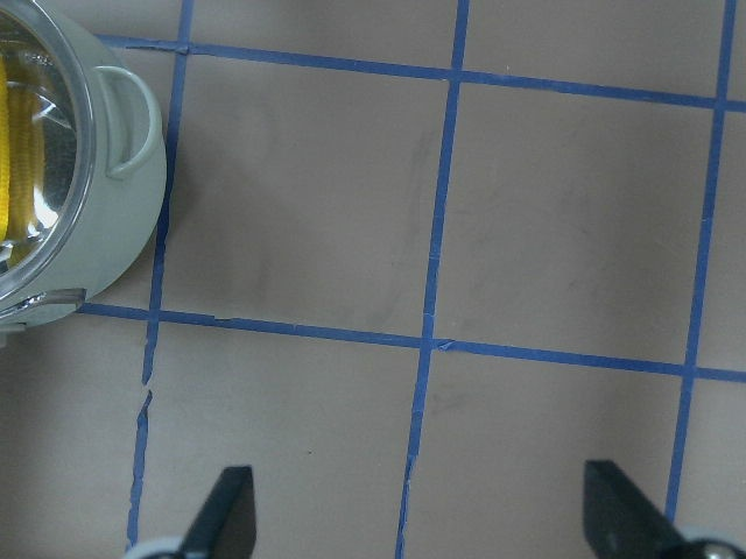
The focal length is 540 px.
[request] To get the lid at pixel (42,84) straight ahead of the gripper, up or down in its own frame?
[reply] Up.
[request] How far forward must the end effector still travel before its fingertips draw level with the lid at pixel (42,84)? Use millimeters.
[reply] 290 mm.
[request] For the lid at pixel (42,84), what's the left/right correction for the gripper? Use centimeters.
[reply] Left 28.2 cm.
